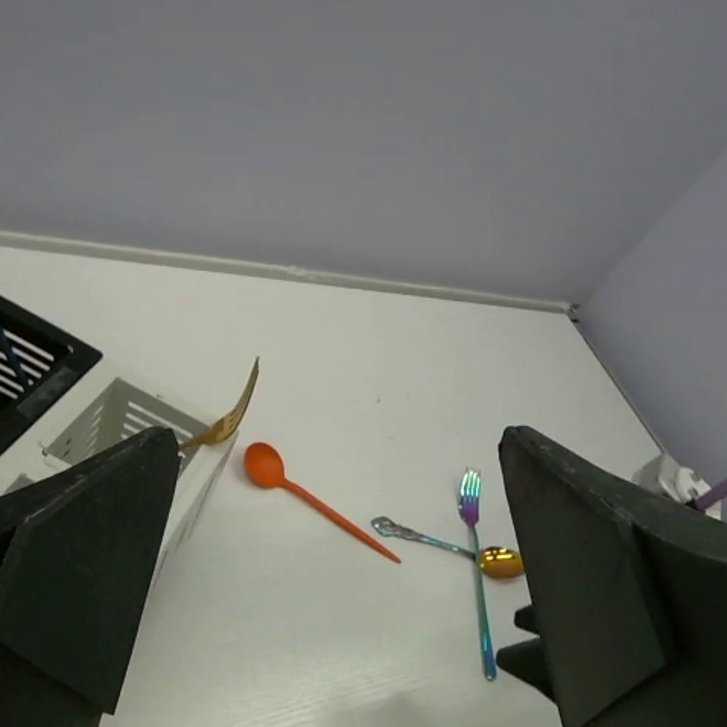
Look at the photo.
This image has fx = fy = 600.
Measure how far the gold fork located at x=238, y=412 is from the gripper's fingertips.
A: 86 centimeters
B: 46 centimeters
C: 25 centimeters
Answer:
C
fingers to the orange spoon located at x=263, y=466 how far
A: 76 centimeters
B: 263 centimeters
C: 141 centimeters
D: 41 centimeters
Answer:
D
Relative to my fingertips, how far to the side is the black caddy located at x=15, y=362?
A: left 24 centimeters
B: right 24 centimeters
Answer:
A
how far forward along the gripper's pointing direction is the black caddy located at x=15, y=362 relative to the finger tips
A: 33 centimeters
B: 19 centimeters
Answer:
B
